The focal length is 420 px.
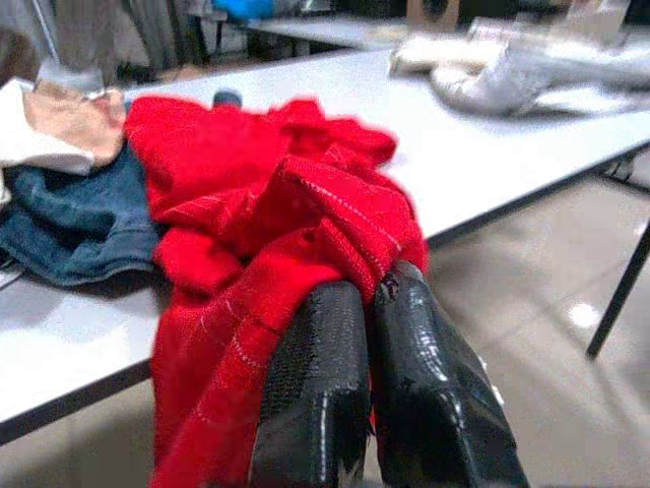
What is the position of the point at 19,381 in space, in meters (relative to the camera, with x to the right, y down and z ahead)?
(-0.174, 0.076, 0.235)

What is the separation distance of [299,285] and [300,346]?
1.5 centimetres

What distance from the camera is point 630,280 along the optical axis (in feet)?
2.94

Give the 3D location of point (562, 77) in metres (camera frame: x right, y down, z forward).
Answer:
(0.350, -0.252, 0.603)

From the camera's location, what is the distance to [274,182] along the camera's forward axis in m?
0.10

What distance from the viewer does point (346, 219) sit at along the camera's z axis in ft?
0.28

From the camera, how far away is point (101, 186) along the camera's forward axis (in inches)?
13.31

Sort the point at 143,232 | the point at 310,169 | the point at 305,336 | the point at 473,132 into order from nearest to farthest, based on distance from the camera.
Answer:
the point at 305,336 < the point at 310,169 < the point at 143,232 < the point at 473,132

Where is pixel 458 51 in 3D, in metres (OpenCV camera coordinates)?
(0.242, -0.359, 0.746)

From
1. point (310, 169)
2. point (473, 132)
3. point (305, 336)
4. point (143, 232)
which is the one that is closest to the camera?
point (305, 336)

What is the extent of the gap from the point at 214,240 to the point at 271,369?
18.1 centimetres

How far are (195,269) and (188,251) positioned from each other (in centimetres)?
2.0

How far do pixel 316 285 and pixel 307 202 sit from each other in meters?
0.03

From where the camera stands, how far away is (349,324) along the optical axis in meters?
0.07

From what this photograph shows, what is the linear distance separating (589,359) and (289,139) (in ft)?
3.47

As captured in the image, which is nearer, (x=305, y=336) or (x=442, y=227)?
(x=305, y=336)

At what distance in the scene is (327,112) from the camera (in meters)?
0.62

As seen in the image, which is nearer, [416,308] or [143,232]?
[416,308]

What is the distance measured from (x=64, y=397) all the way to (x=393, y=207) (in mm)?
224

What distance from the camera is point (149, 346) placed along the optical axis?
0.25 m

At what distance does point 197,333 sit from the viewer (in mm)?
123

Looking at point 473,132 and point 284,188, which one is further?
point 473,132

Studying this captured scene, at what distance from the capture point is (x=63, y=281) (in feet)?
0.95
